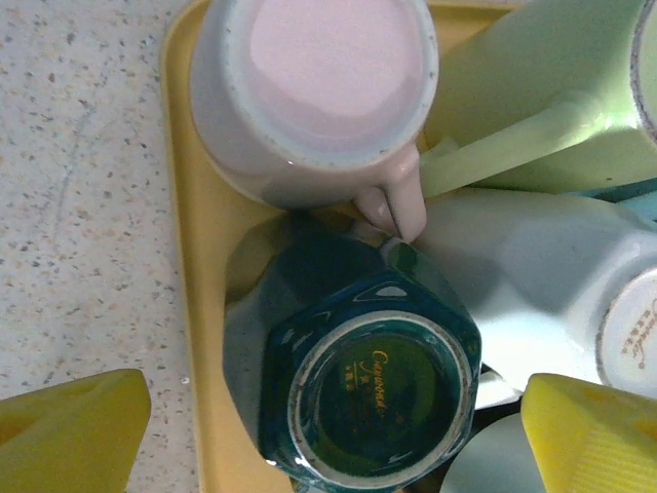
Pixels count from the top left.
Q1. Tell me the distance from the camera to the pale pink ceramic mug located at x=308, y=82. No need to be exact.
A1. about 9 centimeters

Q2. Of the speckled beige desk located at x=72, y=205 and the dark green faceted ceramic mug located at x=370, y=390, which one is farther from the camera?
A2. the speckled beige desk

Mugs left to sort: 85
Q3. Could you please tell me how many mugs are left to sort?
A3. 85 mugs

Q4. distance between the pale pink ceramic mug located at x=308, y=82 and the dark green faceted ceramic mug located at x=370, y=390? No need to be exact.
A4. about 7 centimeters

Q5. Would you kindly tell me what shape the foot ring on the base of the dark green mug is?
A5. The foot ring is round.

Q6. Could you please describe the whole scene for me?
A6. Several mugs are packed closely together in a yellow tray on a pale, speckled surface, with the bases of some facing the camera. They include a pale pink mug, a dark green faceted one, a light green one and a whitish one. Two yellow gripper fingers are visible at the lower left and lower right.

